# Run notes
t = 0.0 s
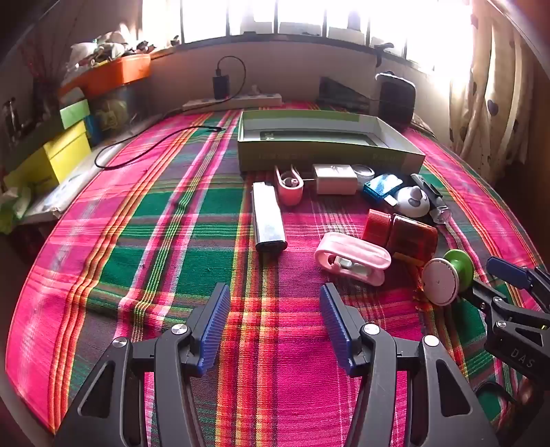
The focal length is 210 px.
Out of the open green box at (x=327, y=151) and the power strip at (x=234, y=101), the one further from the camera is the power strip.
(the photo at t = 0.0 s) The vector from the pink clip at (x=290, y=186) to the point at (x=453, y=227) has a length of 18.5 cm.
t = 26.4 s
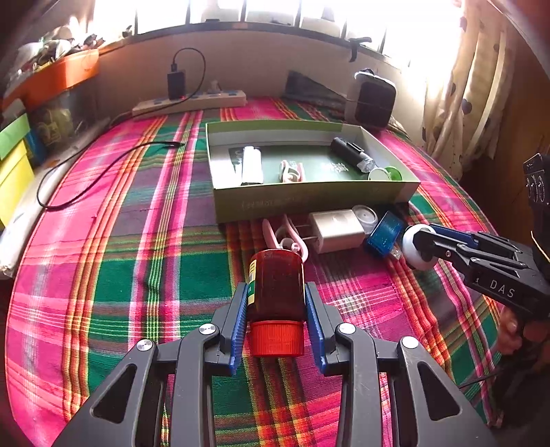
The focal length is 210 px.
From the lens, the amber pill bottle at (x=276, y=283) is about 10.3 cm away.
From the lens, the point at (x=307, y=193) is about 17.3 cm away.
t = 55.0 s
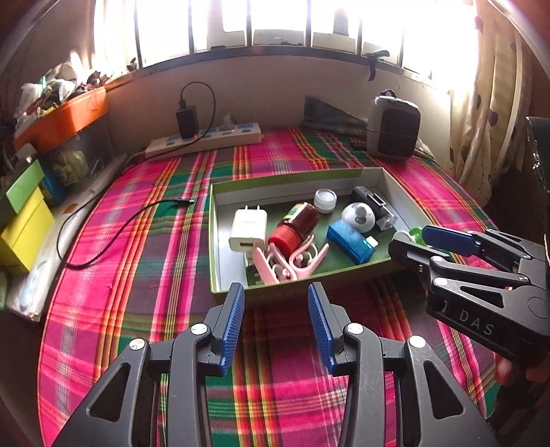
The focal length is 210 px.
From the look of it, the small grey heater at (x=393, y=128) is 32.4 cm from the camera.
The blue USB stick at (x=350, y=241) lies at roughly 20.4 cm from the camera.
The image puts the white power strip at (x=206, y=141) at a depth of 38.7 cm.
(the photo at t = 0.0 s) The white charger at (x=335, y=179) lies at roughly 18.4 cm from the camera.
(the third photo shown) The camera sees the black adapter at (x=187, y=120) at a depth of 36.5 cm.
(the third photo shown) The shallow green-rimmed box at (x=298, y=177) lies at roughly 25.9 cm from the camera.
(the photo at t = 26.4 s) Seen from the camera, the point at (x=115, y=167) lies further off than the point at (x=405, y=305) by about 7.2 cm.
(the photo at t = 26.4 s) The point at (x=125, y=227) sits 15.9 cm from the camera.
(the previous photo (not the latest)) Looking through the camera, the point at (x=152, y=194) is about 19.0 cm away.
